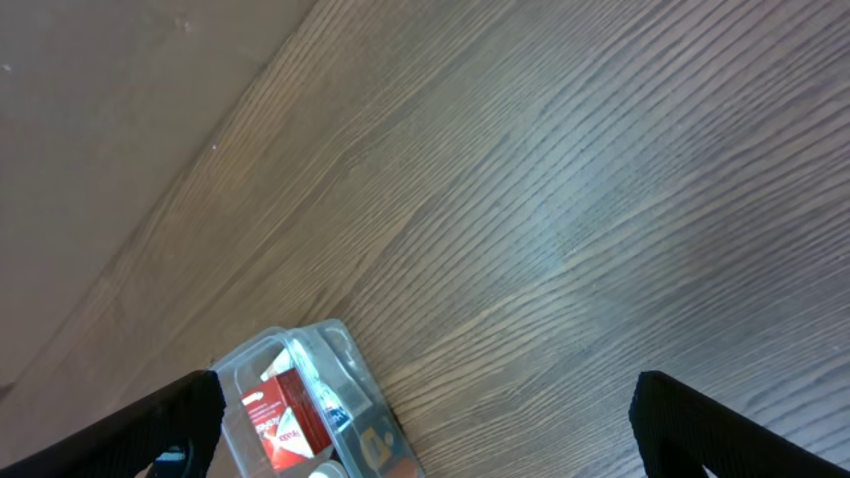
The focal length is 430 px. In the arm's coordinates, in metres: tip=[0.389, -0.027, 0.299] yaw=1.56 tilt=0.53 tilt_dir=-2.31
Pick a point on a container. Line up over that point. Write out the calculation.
Container: at (369, 444)
Spot straight below the gripper: (565, 252)
Offset right in the picture ≈ -0.169 m
Offset up in the picture ≈ -0.193 m
Picture right, in the arm's axes = (cos(yaw), sin(yaw)) = (cos(1.56), sin(1.56)) = (0.011, 1.000)
Picture up, in the arm's axes = (-sin(yaw), cos(yaw)) = (-1.000, 0.011)
Move = offset right × picture right + offset up × picture up = -0.169 × (0.011, 1.000) + (-0.193) × (-1.000, 0.011) = (0.191, -0.171) m
New position = tip + move = (0.389, -0.027) + (0.191, -0.171) = (0.580, -0.198) m
Distance to move = √(0.191² + (-0.171)²) = 0.256 m
Lined up to begin with (within 0.02 m)? 0.256 ≥ 0.02, so no
